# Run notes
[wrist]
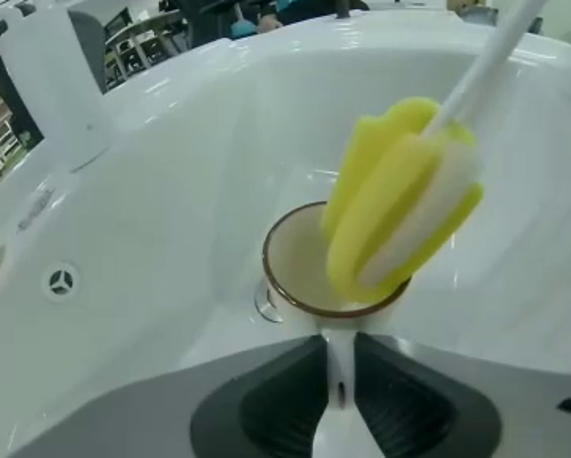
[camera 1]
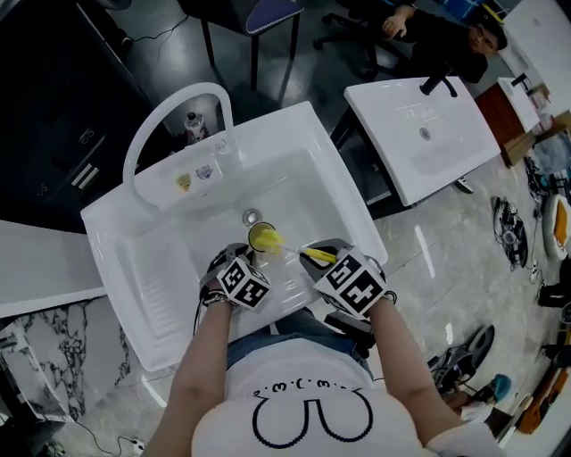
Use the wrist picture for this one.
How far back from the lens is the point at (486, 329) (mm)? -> roughly 142 millimetres
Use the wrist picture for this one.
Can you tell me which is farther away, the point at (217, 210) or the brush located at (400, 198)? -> the point at (217, 210)
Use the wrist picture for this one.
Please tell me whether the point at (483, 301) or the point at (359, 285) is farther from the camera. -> the point at (483, 301)
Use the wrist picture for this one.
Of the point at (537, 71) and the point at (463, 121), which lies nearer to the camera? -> the point at (463, 121)
